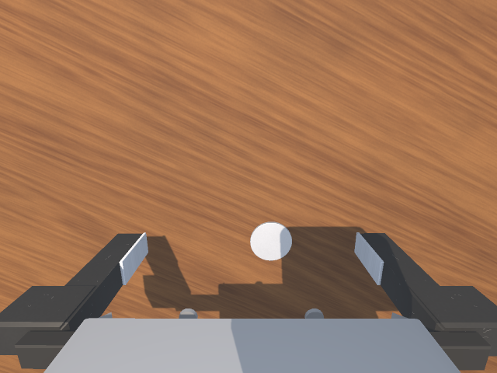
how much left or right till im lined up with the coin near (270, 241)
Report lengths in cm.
right 1.1 cm
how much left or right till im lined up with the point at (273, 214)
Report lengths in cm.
right 1.3 cm
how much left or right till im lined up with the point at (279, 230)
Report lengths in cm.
right 1.7 cm
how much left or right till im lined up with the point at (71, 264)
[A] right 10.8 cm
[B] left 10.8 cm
B
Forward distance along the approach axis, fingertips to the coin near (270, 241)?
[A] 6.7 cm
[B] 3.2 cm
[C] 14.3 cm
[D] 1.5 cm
D
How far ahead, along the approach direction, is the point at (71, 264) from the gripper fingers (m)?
0.017 m
